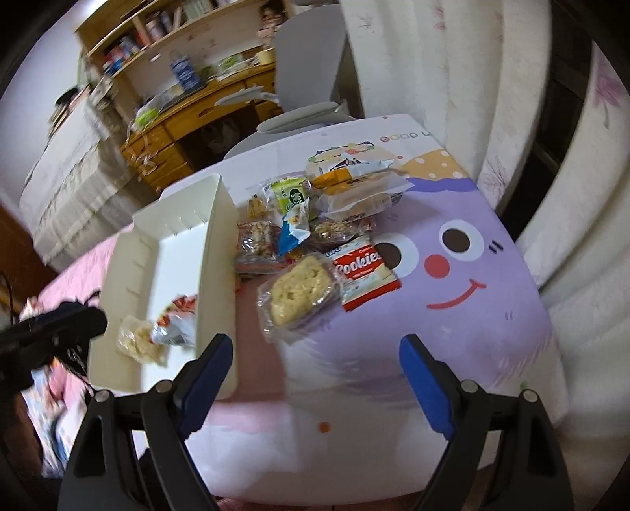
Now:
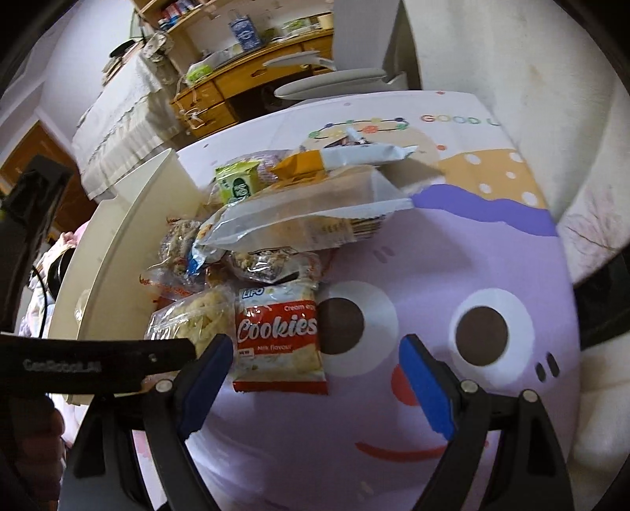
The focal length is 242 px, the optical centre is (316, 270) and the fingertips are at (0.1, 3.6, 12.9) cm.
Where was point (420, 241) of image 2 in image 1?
[409, 207]
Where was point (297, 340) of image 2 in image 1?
[374, 264]
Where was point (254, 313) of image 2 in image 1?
[342, 260]
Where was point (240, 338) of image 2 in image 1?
[340, 275]
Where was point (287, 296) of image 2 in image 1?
[357, 245]
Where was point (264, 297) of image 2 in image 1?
[344, 250]
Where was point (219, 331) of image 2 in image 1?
[326, 275]
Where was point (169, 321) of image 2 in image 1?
[280, 285]
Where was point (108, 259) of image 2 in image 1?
[206, 261]
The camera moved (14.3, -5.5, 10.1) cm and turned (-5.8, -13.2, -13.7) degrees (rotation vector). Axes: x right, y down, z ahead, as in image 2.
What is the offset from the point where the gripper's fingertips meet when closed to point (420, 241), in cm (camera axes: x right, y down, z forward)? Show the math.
Same point in image 1: (409, 207)
Lens distortion: too large to triangulate
Depth by eye ≈ 16.9 cm
Right of the camera ≈ 7.8 cm
Down from the camera ≈ -2.2 cm
From the fingertips = (right, down, depth) - fingertips = (7.8, -2.2, 16.9) - (0.1, 3.6, 12.9) = (7.7, -5.8, 4.0) cm
If I closed now, would that point be between the fingertips? no
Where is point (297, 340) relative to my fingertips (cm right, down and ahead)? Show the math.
Same point in image 1: (374, 264)
Lens distortion: small
With the camera's turn undone = (374, 264) rotated by (5.8, 13.2, 13.7) degrees = (440, 260)
Parallax in x = 440 - 297 = 143 px
Pixels from centre = 440 - 316 = 124 px
Depth = (focal length * move right - pixels from centre * move ahead) / parallax = (242 * 14.3 - 124 * 10.1) / 143 = (3460.6 - 1252.4) / 143 = 2208.2 / 143 = 15.4 cm
Right of the camera = (x - centre x) * depth / focal length = (297 - 316) * 15.4 / 242 = -1.2 cm
Down from the camera = (y - centre y) * depth / focal length = (340 - 270) * 15.4 / 242 = 4.5 cm
From the fingertips = (right, down, depth) - fingertips = (-1.2, 4.5, 15.4) - (0.1, 3.6, 12.9) = (-1.3, 0.9, 2.5) cm
If I closed now, would that point be between the fingertips? no
